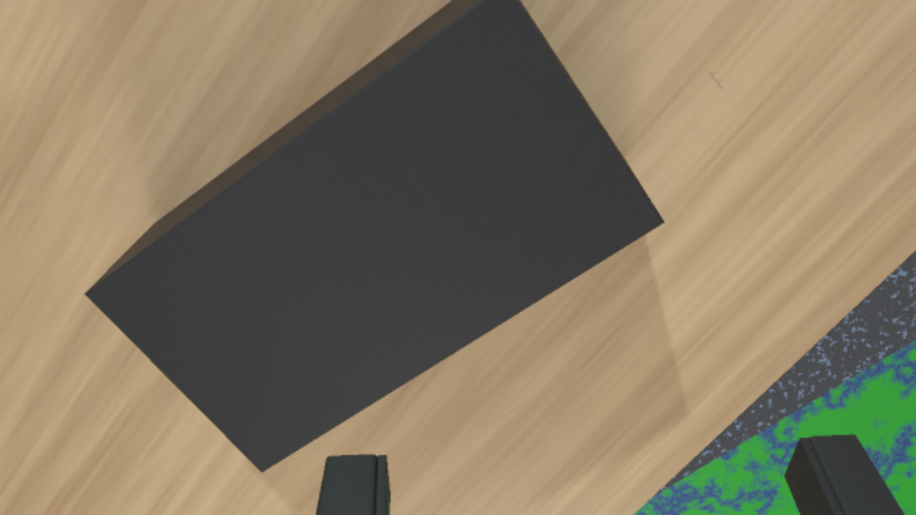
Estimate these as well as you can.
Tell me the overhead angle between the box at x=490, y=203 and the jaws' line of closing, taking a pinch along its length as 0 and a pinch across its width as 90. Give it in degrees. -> 35
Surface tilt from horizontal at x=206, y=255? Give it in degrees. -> 0
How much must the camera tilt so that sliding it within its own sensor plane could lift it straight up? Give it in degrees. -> 67
